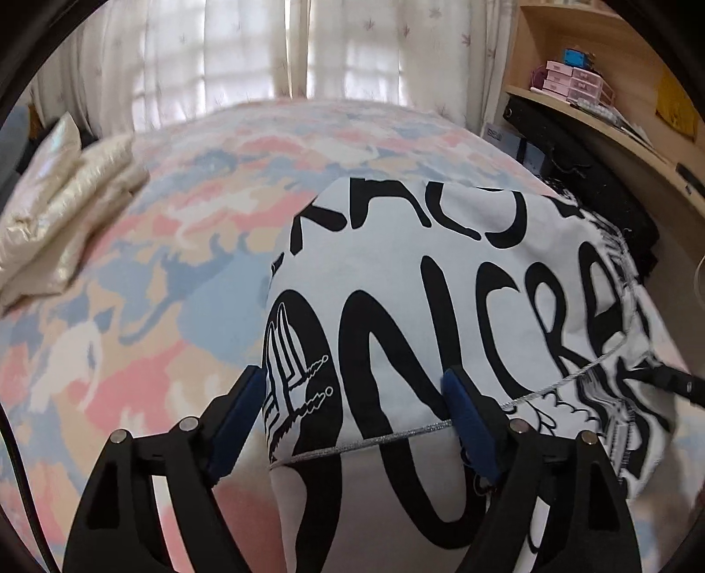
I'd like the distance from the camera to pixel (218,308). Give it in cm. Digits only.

21.0

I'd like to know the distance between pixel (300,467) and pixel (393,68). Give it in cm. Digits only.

138.6

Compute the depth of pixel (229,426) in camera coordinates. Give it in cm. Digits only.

7.4

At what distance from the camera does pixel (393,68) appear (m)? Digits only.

0.895

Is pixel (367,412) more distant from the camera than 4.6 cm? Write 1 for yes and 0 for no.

1

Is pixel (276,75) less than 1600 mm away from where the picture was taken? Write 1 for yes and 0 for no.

1

